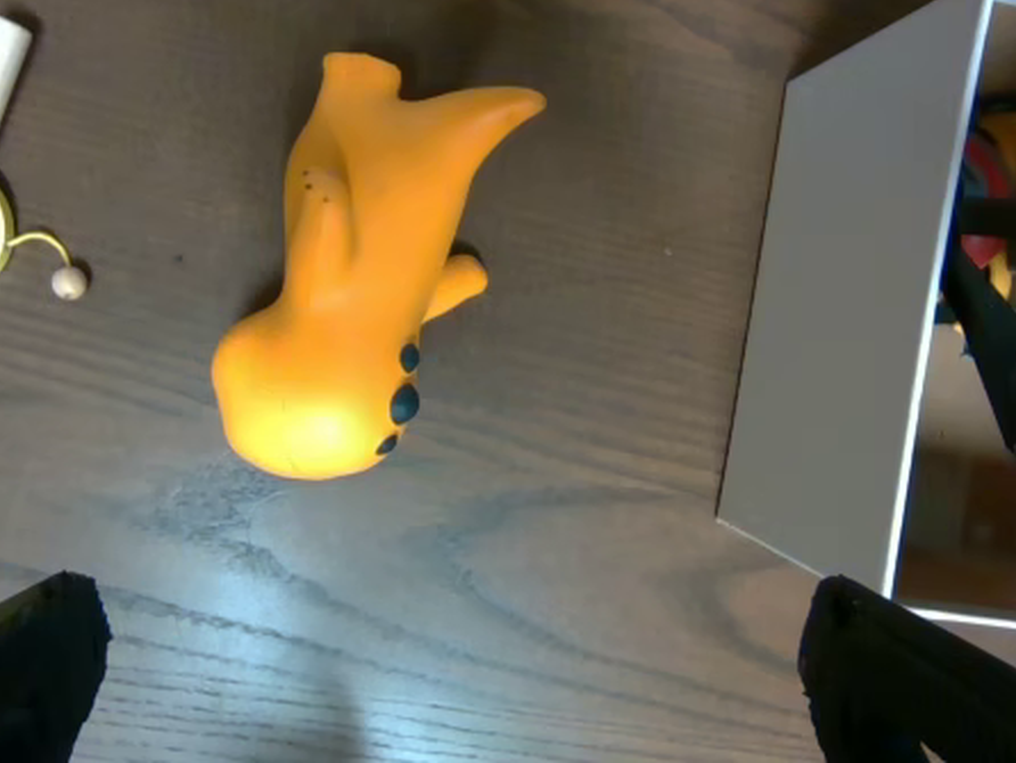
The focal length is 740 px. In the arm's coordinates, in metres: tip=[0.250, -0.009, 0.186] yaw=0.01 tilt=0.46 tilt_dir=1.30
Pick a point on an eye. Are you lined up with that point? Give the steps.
Eye: at (404, 401)
Going straight down, the gripper lands at: (377, 453)
Offset right in the picture ≈ 0.008 m
Offset up in the picture ≈ 0.017 m
Picture right, in the arm's axes = (cos(yaw), sin(yaw)) = (cos(0.01), sin(0.01)) = (1.000, 0.010)
Picture up, in the arm's axes = (-sin(yaw), cos(yaw)) = (-0.010, 1.000)
Move = offset right * picture right + offset up * picture up = 0.008 * (1.000, 0.010) + 0.017 * (-0.010, 1.000) = (0.008, 0.017) m
New position = tip + move = (0.250, -0.009) + (0.008, 0.017) = (0.258, 0.008) m
Distance to move = sqrt(0.008^2 + 0.017^2) = 0.019 m
Lined up (within 0.02 m)? 0.019 < 0.02, so yes
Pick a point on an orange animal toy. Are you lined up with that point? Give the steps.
Orange animal toy: at (317, 356)
Going straight down, the gripper lands at: (377, 453)
Offset right in the picture ≈ -0.019 m
Offset up in the picture ≈ 0.031 m
Picture right, in the arm's axes = (cos(yaw), sin(yaw)) = (cos(0.01), sin(0.01)) = (1.000, 0.010)
Picture up, in the arm's axes = (-sin(yaw), cos(yaw)) = (-0.010, 1.000)
Move = offset right * picture right + offset up * picture up = -0.019 * (1.000, 0.010) + 0.031 * (-0.010, 1.000) = (-0.019, 0.031) m
New position = tip + move = (0.250, -0.009) + (-0.019, 0.031) = (0.231, 0.022) m
Distance to move = sqrt((-0.019)^2 + 0.031^2) = 0.036 m
Lined up (within 0.02 m)? 0.036 >= 0.02, so no
